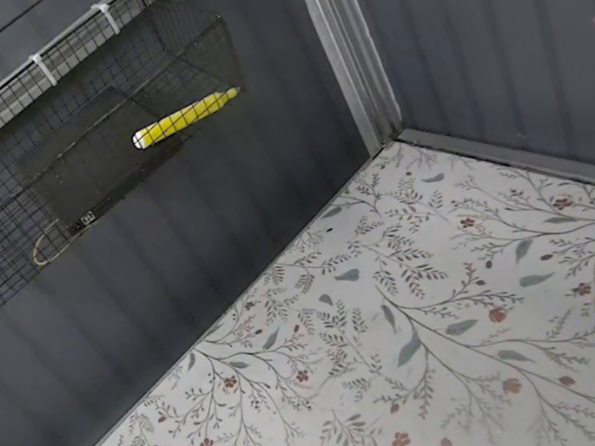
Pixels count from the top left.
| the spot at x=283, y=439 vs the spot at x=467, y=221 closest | the spot at x=283, y=439 |
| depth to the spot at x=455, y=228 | 0.716 meters |
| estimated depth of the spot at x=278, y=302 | 0.744 meters |
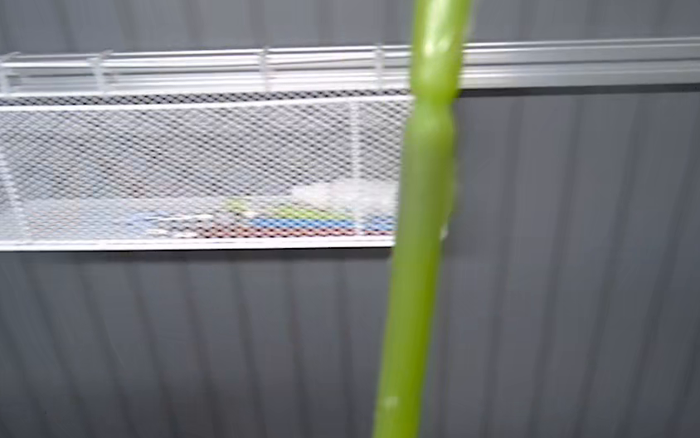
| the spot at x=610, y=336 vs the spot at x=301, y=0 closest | the spot at x=301, y=0 |
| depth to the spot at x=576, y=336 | 0.605 meters |
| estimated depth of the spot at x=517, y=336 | 0.610 meters |
